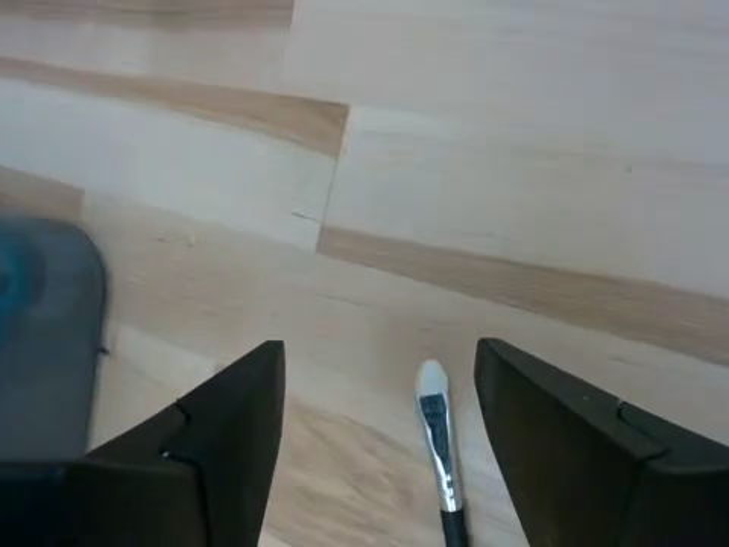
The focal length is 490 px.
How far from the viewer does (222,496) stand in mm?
63

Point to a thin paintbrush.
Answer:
(438, 441)

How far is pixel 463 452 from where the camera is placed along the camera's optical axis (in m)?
0.133

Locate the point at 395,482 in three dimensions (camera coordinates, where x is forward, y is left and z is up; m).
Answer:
(0.140, -0.009, -0.060)

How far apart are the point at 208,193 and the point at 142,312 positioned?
51 millimetres

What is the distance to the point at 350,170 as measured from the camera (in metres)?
0.145

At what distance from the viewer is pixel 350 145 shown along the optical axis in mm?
145

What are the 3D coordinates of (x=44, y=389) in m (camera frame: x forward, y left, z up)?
(0.188, 0.127, -0.046)

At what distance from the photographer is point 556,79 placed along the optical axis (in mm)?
125

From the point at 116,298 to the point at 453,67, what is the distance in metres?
0.140

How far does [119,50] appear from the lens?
177mm

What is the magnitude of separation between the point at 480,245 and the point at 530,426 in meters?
0.058

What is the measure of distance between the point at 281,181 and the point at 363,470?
90 mm

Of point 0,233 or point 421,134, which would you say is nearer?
point 421,134

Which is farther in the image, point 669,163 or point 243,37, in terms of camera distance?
point 243,37

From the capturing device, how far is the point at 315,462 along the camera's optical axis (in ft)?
0.488

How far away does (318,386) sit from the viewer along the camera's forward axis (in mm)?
148

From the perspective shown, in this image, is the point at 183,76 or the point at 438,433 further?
the point at 183,76
